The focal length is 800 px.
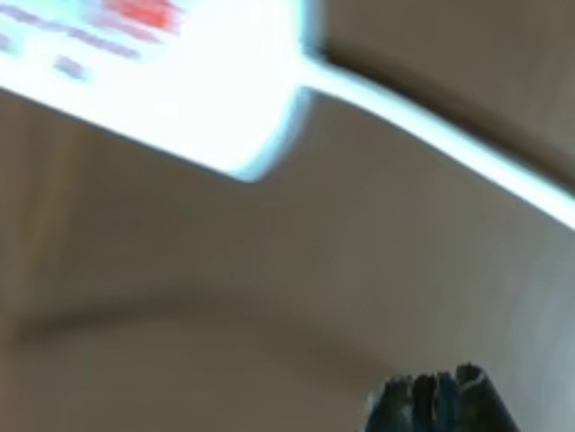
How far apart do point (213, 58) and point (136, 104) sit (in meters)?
0.028

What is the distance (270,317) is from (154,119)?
0.074m

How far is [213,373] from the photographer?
27.5cm

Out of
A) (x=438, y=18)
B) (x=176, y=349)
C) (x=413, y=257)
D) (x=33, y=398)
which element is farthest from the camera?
(x=33, y=398)

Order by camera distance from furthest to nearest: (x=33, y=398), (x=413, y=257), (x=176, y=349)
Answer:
1. (x=33, y=398)
2. (x=176, y=349)
3. (x=413, y=257)

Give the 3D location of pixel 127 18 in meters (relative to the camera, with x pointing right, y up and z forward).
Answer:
(-0.043, 0.054, 0.223)

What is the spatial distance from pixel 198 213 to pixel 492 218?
0.302 ft

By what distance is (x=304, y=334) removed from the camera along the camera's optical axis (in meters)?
0.262

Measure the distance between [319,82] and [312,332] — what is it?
0.081 m

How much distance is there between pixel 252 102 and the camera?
0.224 meters

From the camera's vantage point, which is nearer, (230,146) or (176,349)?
(230,146)

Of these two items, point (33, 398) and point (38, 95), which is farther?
point (33, 398)

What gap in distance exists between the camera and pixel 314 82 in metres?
0.230

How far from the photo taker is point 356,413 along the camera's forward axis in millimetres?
264

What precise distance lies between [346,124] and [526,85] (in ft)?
0.178

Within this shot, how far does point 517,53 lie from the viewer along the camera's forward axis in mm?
217

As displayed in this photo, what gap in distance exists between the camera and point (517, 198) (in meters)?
0.228

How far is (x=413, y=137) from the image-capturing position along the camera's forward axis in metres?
0.233

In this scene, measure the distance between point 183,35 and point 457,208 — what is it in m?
0.092

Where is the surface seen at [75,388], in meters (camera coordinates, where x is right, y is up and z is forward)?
(-0.071, -0.058, 0.293)

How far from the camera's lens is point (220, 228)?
0.851ft

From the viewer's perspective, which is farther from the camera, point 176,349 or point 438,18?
point 176,349

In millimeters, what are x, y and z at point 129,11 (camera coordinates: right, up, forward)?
(-42, 56, 222)
